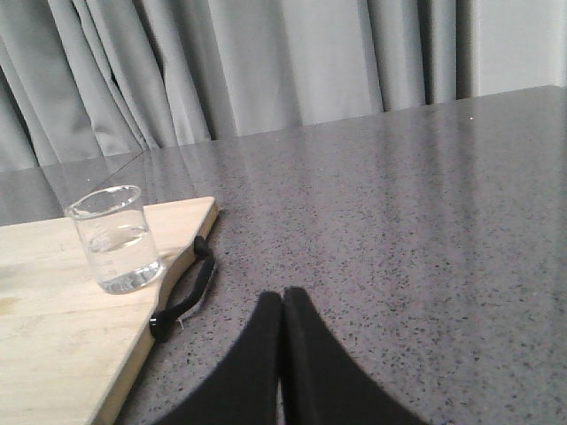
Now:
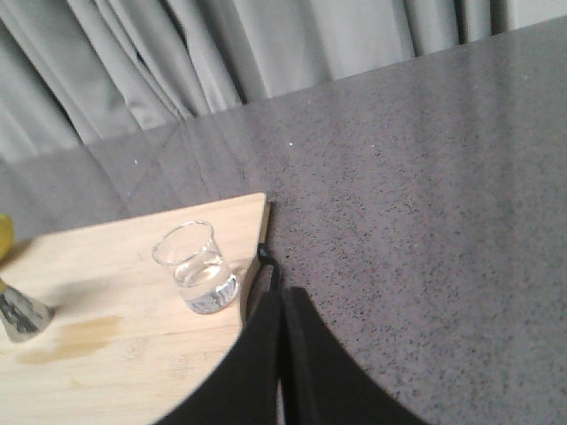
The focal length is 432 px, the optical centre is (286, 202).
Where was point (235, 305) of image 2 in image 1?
[154, 285]
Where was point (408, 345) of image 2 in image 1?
[348, 326]
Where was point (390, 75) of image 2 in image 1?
[357, 123]
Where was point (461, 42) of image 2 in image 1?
[427, 103]
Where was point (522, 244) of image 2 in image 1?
[478, 242]
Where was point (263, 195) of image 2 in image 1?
[211, 198]
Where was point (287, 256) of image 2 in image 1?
[227, 252]
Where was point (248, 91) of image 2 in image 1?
[219, 129]
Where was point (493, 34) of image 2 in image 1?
[457, 98]
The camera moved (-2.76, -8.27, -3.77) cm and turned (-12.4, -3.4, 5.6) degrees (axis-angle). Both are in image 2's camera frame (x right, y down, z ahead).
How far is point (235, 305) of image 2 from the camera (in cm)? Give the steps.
Match in image 1: (154, 285)
Lens distortion: small
Corrected for the turn = (154, 285) rotated by (12.4, 3.4, -5.6) degrees = (188, 201)
Parallax in y = 201 - 305 = -104 px
Pixels from centre = 201 - 202 = -1 px
Depth = (focal length * move down - pixels from centre * move ahead) / parallax = (432 * (-8.27) - (-1) * (-3.77)) / (-104) = (-3572.64 - 3.77) / (-104) = -3576.41 / (-104) = 34.4 cm
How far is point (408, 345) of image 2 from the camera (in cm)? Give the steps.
Match in image 1: (348, 326)
Lens distortion: small
Corrected for the turn = (348, 326) rotated by (12.4, 3.4, -5.6) degrees = (379, 223)
Parallax in y = 223 - 345 = -122 px
Pixels from centre = 223 - 202 = 21 px
Depth = (focal length * move down - pixels from centre * move ahead) / parallax = (432 * (-8.27) - 21 * (-3.77)) / (-122) = (-3572.64 - (-79.17)) / (-122) = -3493.47 / (-122) = 28.6 cm
